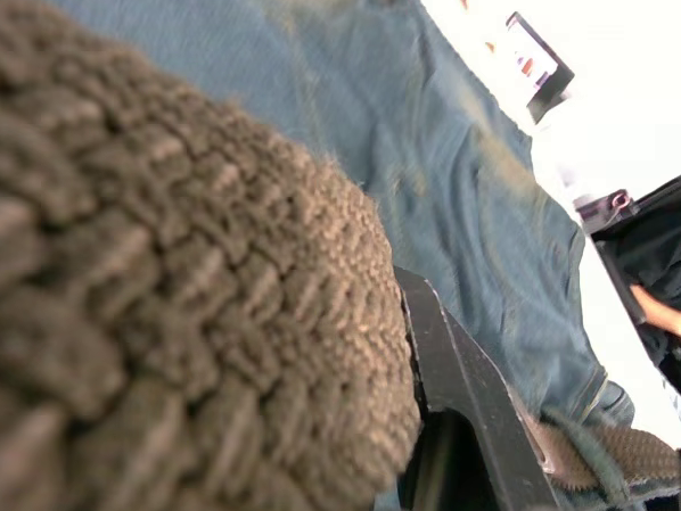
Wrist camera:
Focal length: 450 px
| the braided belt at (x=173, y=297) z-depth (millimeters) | 43 |
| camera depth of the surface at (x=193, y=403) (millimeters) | 42 |
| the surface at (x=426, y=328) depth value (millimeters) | 71 |
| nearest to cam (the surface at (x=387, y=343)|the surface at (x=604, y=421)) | surface at (x=387, y=343) |
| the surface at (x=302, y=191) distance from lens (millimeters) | 61 |
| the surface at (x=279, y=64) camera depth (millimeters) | 219 |
